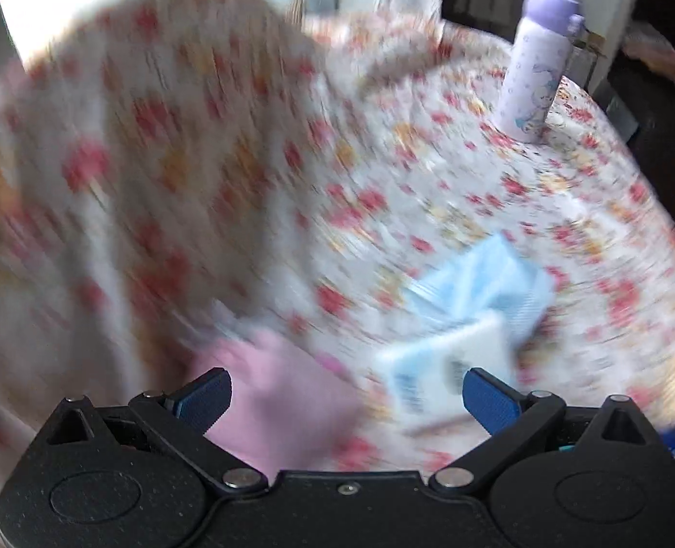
**Question:** At what distance from the camera does the mask @ [482, 282] appear? Give it in millimetres. Reply in plain English.
**Answer:** It's about 206 millimetres away.

**Question:** i need the depth for the white packet @ [443, 364]
Give it in millimetres. Reply in plain English.
**Answer:** Its depth is about 175 millimetres.

**Question:** Estimate, in the real 3D scene, the distance from the white packet @ [443, 364] to the pink cloth @ [274, 388]. Give it in millimetres. Reply in plain English.
**Answer:** Just about 86 millimetres.

**Question:** Looking from the camera, how much further away is the pink cloth @ [274, 388] than the surface at [293, 479]? Give it in millimetres. Reply in plain English.
**Answer:** Around 105 millimetres deeper.

